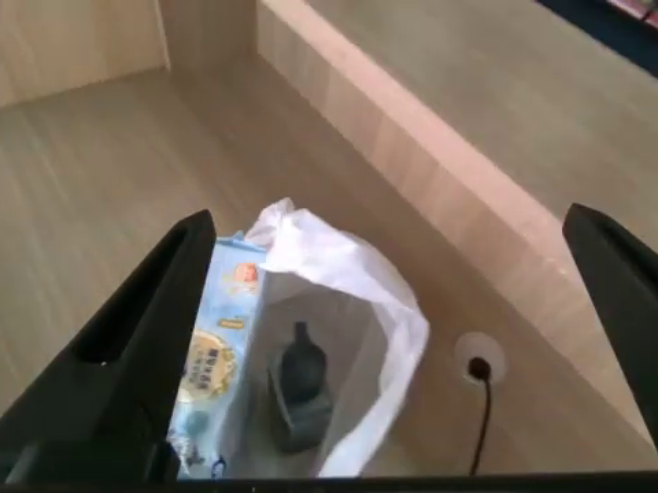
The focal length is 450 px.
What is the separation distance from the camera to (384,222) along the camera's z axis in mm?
542

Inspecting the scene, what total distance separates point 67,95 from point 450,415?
2.042ft

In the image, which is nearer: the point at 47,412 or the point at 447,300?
the point at 47,412

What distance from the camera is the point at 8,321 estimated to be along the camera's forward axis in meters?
0.43

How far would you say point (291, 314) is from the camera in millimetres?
451

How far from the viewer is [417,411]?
1.421 ft

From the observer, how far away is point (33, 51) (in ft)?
1.88

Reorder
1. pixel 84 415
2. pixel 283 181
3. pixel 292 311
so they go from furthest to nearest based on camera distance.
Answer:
1. pixel 283 181
2. pixel 292 311
3. pixel 84 415

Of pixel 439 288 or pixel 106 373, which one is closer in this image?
pixel 106 373

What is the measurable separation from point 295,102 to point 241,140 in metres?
0.11

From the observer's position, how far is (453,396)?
0.44 m

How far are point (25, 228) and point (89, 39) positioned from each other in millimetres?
273

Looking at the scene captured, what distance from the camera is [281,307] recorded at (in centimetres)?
45.4

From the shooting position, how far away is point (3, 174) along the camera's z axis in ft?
1.74

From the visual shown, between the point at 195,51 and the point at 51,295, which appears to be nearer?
the point at 51,295

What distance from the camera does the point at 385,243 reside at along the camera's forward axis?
0.53 m

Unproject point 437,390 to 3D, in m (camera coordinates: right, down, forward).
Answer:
(0.110, 0.145, 0.446)

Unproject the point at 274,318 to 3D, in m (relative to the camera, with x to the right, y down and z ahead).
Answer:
(-0.053, 0.071, 0.449)

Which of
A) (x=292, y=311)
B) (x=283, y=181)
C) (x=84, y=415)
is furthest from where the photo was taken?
(x=283, y=181)

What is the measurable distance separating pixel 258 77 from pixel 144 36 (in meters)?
0.16

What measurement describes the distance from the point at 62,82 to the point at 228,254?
418mm

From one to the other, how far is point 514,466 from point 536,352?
11.9 centimetres

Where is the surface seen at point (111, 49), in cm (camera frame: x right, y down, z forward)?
(-29.5, -26.8, 62.4)
